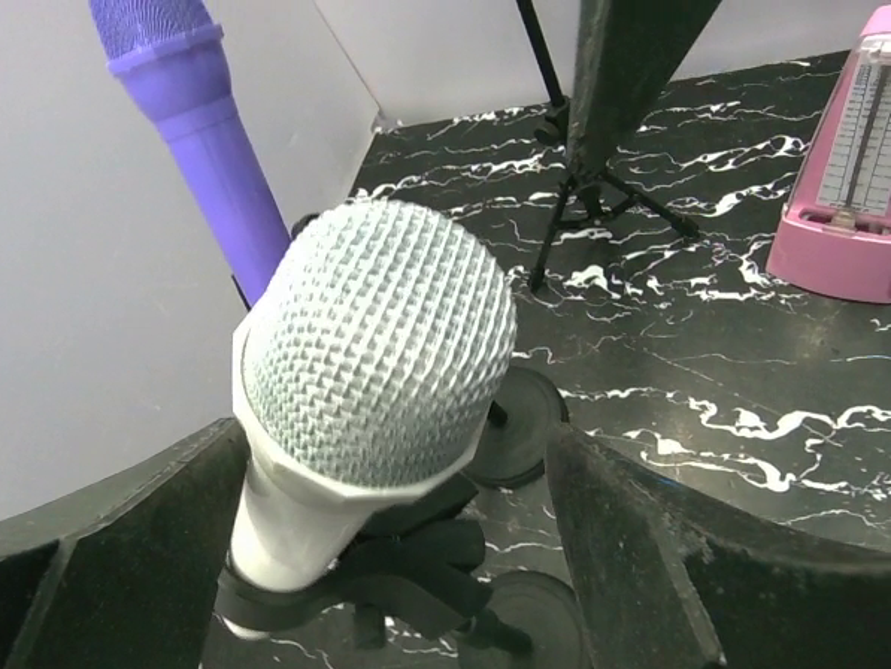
(1) For a loop over y counting down from height-1 in top-left-origin pixel coordinates, which is reached first, the purple microphone @ x=163, y=44 or the white microphone @ x=375, y=342?
Solution: The white microphone.
(2) Seen from the camera, does reaching the white microphone @ x=375, y=342 from its right put the hand between the purple microphone @ x=163, y=44 and the white microphone @ x=375, y=342?
Solution: No.
(3) Dragging a cursor across the photo from the right edge to the left edge, which would it pass first, the purple microphone @ x=163, y=44 or the white microphone @ x=375, y=342?
Solution: The white microphone.
(4) In top-left-origin pixel coordinates, would checking whether the y of the purple microphone @ x=163, y=44 is below the y of the white microphone @ x=375, y=342 numerically return true?
Solution: Yes.
(5) If two balls were rolled at equal speed straight from the camera, one to the white microphone @ x=375, y=342 and one to the purple microphone @ x=163, y=44, which object would be hit first, the purple microphone @ x=163, y=44 or the white microphone @ x=375, y=342?
Solution: The white microphone.
